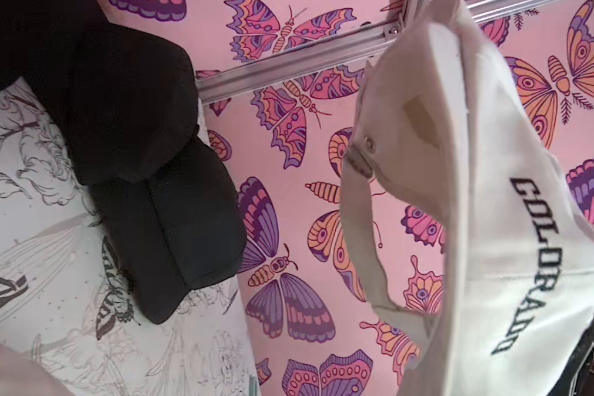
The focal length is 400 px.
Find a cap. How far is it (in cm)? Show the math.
Position in the image: (170, 216)
Endpoints: (117, 258), (236, 201)
Size in the image = sqrt((236 - 117)^2 + (258 - 201)^2) = 132 px
Physical size ≈ 15.2 cm
Depth = focal length * physical size / size in the image = 400 * 15.2 / 132 = 46.1 cm
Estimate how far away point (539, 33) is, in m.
0.70
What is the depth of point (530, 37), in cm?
69.9
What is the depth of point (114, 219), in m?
0.38
